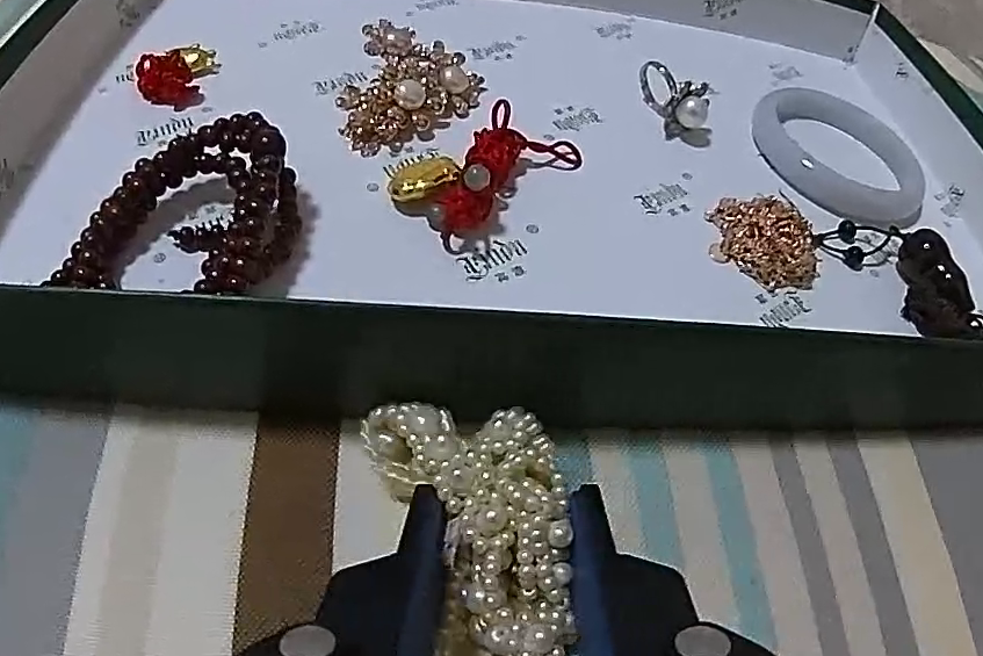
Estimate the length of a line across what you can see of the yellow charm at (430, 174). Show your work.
Actual span ~ 2.0 cm
Opposite edges: (388, 192), (457, 164)
Apparent span = sqrt((457 - 388)**2 + (192 - 164)**2) = 74 px
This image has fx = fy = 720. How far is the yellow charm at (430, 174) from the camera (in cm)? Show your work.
Distance from the camera = focal length * actual span / apparent span = 720 * 2.0 / 74 = 19.5 cm
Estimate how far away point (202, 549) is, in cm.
11.8
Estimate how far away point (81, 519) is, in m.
0.117
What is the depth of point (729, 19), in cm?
28.4
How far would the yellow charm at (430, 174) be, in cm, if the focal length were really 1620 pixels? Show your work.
Distance from the camera = focal length * actual span / apparent span = 1620 * 2.0 / 74 = 43.8 cm
